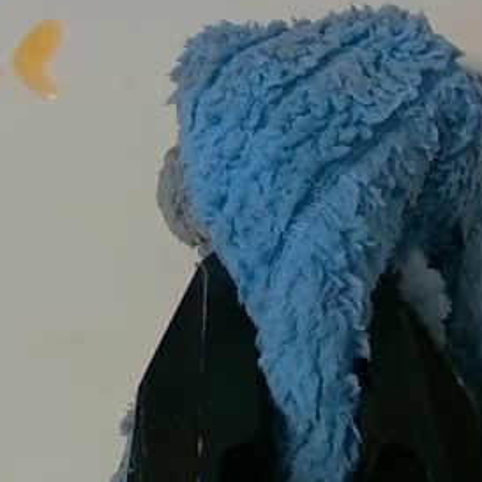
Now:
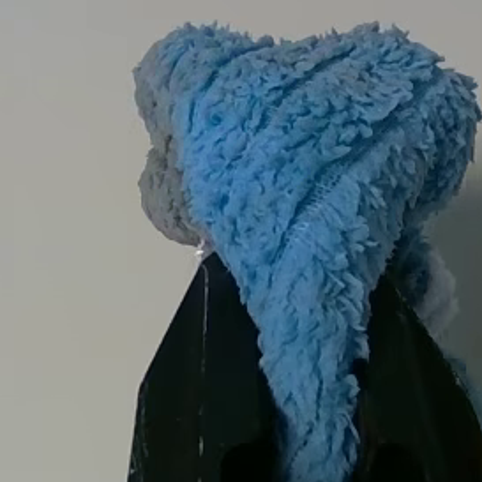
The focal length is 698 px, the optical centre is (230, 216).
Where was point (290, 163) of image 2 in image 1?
moved
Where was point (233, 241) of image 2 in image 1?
moved
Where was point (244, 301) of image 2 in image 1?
on the gripper
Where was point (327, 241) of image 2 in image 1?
moved
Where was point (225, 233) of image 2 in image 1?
moved
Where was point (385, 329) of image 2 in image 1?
on the gripper
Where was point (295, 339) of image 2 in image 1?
moved
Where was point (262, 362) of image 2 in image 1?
on the gripper
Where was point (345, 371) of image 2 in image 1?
on the gripper
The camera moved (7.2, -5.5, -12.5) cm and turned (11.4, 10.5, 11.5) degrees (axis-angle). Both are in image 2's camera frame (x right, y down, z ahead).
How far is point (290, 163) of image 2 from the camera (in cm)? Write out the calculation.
Same point in image 1: it moved, so can't triangulate
Depth ≈ 9.8 cm
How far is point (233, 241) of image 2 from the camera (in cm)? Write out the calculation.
Same point in image 1: it moved, so can't triangulate
Depth ≈ 9.8 cm
